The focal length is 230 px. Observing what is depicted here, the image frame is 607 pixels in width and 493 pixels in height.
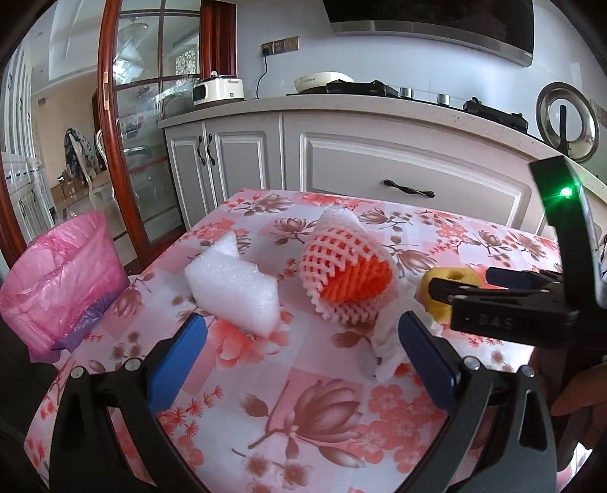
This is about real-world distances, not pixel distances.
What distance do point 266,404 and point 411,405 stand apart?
0.344 feet

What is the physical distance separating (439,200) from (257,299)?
1.633ft

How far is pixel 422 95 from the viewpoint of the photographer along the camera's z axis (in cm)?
76.3

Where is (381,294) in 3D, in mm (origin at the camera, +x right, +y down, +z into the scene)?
(65, 37, 185)

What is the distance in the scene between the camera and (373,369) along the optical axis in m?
0.158

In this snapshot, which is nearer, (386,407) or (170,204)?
(386,407)

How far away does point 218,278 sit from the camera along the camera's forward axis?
177mm

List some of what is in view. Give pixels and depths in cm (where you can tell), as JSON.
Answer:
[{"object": "foam fruit net", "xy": [347, 273]}, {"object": "white foam sheet", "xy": [235, 290], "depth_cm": 17.0}, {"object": "pink bag", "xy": [61, 277]}]

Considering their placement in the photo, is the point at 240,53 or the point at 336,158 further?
the point at 240,53

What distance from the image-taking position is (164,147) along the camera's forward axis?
1132mm

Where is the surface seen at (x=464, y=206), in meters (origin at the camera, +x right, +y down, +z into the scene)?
(0.378, -0.101, 0.448)

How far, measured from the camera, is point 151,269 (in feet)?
0.859

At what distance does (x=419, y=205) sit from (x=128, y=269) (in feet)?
5.201

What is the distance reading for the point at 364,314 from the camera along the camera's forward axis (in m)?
0.192

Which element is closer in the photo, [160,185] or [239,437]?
[239,437]

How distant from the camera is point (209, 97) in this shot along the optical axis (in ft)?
3.009

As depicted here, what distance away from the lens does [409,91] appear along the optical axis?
448mm

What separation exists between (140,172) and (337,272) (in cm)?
136.7
